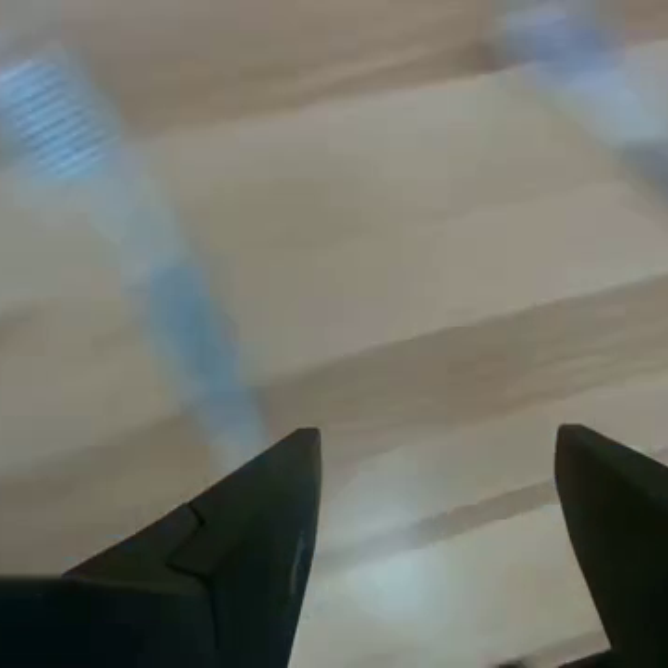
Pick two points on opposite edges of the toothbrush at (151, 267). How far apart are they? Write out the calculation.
True size ≈ 13.9 cm
Edges: (0, 57), (263, 421)
Size in the image = sqrt((263 - 0)^2 + (421 - 57)^2) = 449 px
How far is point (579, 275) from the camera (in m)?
0.24
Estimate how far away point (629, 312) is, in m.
0.25
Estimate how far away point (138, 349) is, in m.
0.21
